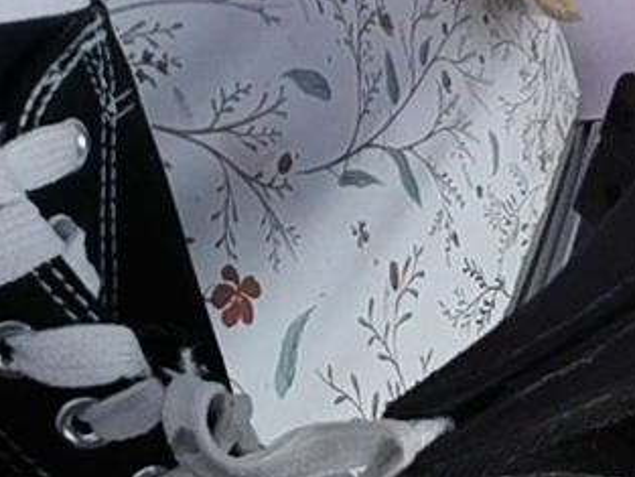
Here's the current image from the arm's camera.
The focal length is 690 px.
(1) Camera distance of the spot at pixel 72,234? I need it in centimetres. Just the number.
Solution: 10.8
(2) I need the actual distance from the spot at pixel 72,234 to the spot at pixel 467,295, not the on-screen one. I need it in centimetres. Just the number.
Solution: 23.2
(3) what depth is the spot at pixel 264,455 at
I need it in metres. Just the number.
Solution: 0.102
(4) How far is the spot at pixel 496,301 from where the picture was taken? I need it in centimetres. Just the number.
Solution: 34.0
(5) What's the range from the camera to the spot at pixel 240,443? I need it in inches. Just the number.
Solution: 4.4
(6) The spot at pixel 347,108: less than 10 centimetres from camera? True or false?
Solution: false
